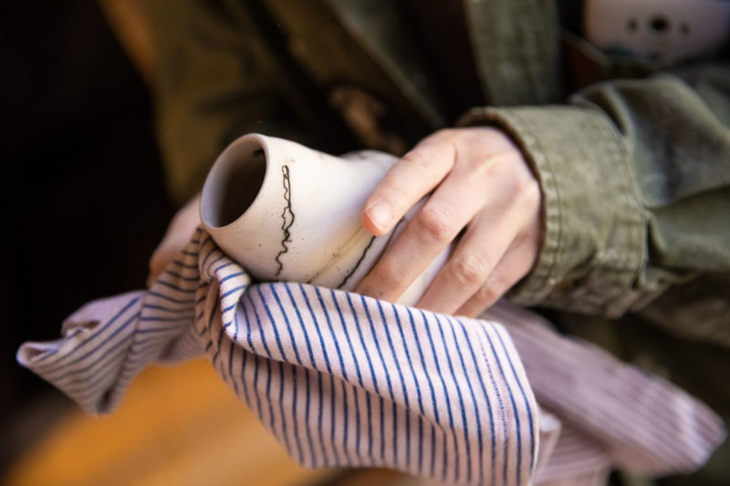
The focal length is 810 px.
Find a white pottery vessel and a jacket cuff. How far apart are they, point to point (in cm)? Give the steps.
White pottery vessel: pixel (299, 212), depth ≈ 35.8 cm
Jacket cuff: pixel (578, 209), depth ≈ 42.1 cm
Offset across the image ≈ 14.0 cm
Depth offset = 42.1 − 35.8 = 6.3 cm
Straight-line distance = √(offset across the image² + depth offset²) = √(14.0² + 6.3²) = 15.4 cm
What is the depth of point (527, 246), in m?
0.424
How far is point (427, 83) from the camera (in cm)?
54.3
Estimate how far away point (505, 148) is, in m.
0.423
